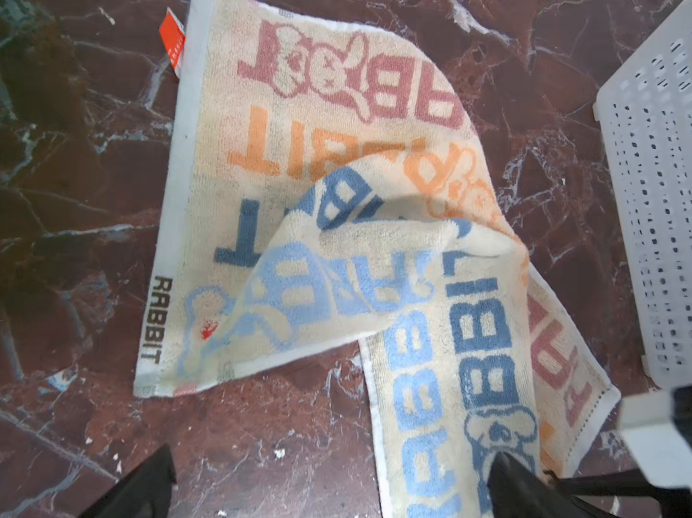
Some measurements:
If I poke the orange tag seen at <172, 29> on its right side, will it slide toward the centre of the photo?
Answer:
no
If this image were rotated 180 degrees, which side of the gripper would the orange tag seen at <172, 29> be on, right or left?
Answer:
right
